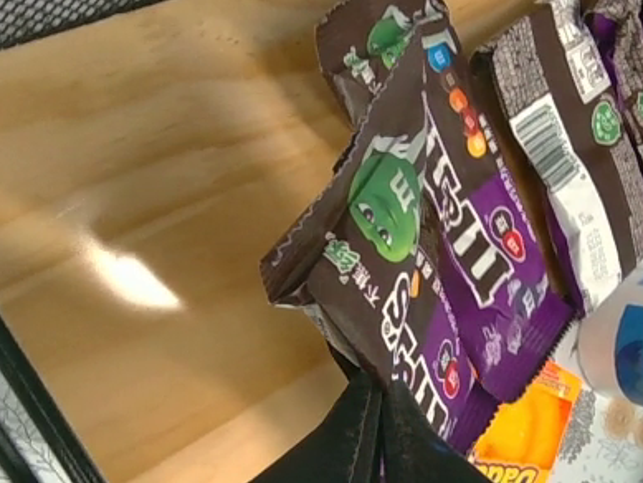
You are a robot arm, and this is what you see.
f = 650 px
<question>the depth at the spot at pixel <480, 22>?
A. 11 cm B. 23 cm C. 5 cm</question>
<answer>B.</answer>
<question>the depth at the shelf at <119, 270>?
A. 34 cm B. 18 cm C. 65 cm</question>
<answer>B.</answer>
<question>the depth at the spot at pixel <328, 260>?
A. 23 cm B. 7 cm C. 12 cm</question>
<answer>C.</answer>
